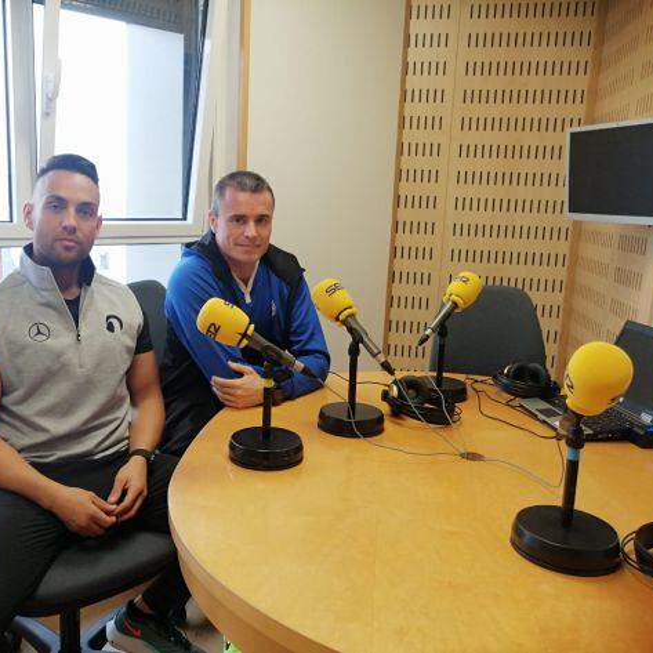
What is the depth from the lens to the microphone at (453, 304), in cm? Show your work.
Opposite edges: (463, 271), (423, 345)
Real size parallel to the image plane ≈ 24.0 cm
Size in pixels = sqrt((463 - 423)^2 + (345 - 271)^2) = 84 px
Focal length ≈ 650 px
Distance = focal length * real size / size in pixels = 650 * 24.0 / 84 = 185.7 cm
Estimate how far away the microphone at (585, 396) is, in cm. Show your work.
Opposite edges: (582, 344), (568, 575)
Real size parallel to the image plane ≈ 37.4 cm
Size in pixels = sqrt((582 - 568)^2 + (575 - 344)^2) = 231 px
Distance = focal length * real size / size in pixels = 650 * 37.4 / 231 = 105.2 cm
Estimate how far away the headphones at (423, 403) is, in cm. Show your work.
Opposite edges: (381, 393), (456, 409)
Real size parallel to the image plane ≈ 21.9 cm
Size in pixels = sqrt((456 - 381)^2 + (409 - 393)^2) = 77 px
Distance = focal length * real size / size in pixels = 650 * 21.9 / 77 = 184.9 cm
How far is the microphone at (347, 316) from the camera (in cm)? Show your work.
Opposite edges: (315, 286), (395, 373)
Real size parallel to the image plane ≈ 30.8 cm
Size in pixels = sqrt((395 - 315)^2 + (373 - 286)^2) = 118 px
Distance = focal length * real size / size in pixels = 650 * 30.8 / 118 = 169.7 cm
